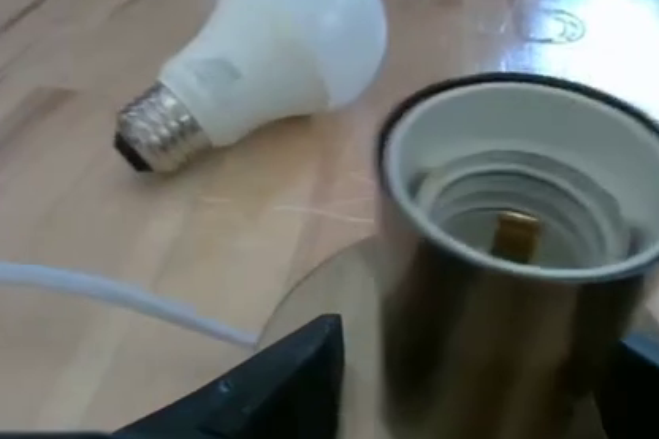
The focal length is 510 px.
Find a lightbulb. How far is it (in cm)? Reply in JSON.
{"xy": [281, 57], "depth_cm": 17.4}
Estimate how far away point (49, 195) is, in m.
0.171
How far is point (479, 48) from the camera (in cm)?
25.9
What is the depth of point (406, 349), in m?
0.081
